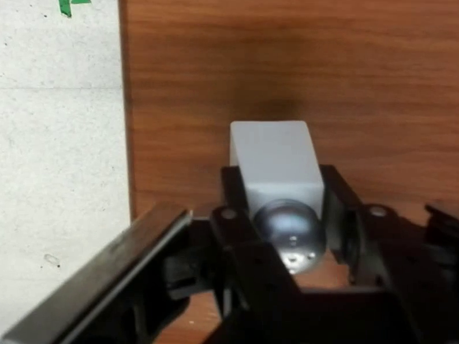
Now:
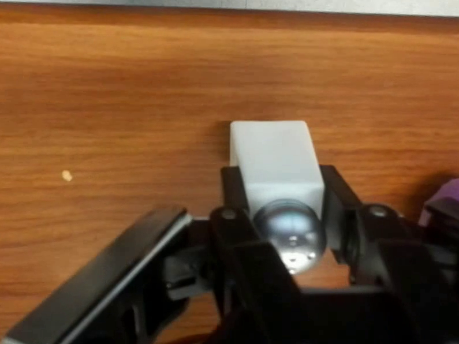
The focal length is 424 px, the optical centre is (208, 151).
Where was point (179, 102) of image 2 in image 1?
out of view
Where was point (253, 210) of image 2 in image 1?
on the gripper
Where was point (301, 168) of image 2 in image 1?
moved
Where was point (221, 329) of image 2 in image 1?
on the gripper
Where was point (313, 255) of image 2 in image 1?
moved
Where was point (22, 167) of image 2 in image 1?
out of view
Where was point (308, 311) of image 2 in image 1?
on the gripper
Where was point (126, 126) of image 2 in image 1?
out of view
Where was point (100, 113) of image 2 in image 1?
out of view
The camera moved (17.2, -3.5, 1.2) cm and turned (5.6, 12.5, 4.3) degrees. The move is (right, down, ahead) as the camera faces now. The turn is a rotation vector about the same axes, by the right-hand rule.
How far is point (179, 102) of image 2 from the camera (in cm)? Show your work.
Same point in image 1: out of view, so can't triangulate
Depth by eye ≈ 20.4 cm
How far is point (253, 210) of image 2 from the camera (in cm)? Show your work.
Same point in image 1: it moves with the camera, so can't triangulate
Depth by eye ≈ 12.7 cm
